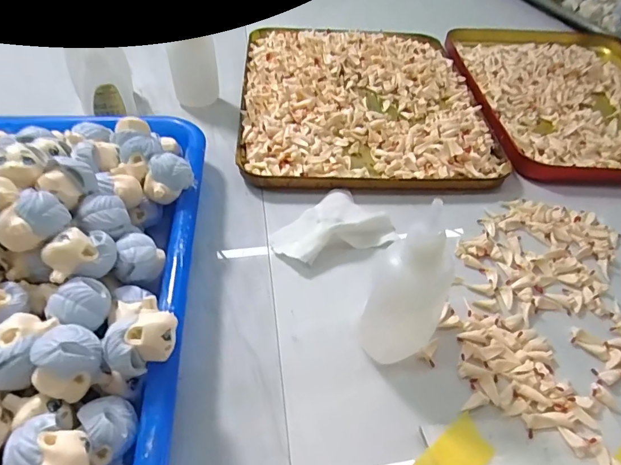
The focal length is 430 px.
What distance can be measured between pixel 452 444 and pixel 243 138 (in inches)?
9.48

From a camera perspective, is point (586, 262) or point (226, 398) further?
point (586, 262)

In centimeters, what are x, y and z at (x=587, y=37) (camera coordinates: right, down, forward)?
(31.3, -22.1, 47.5)

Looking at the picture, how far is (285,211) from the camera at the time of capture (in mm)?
288

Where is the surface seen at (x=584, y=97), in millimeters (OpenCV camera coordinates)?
(262, -130, 402)

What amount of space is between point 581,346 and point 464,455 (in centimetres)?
9.5

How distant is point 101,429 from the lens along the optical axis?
0.159m

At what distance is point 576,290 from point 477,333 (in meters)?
0.074

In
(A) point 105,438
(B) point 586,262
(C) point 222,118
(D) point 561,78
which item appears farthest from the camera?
(D) point 561,78

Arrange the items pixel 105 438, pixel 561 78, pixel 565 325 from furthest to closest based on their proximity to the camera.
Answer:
1. pixel 561 78
2. pixel 565 325
3. pixel 105 438

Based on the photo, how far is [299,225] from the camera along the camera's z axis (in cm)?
27.8

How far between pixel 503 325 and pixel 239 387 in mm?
143

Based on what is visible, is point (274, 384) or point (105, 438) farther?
point (274, 384)

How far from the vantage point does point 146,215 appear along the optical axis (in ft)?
0.819

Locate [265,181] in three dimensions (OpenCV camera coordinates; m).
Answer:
(-0.030, -0.035, 0.297)

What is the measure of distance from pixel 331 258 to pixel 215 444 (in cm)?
11.5

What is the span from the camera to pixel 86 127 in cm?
26.4

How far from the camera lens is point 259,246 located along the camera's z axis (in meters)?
0.267

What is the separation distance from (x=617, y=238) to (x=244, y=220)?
248mm

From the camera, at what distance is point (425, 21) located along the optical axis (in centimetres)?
77.1

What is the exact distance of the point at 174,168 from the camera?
240mm

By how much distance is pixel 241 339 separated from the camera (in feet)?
0.739

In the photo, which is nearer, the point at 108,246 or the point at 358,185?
the point at 108,246
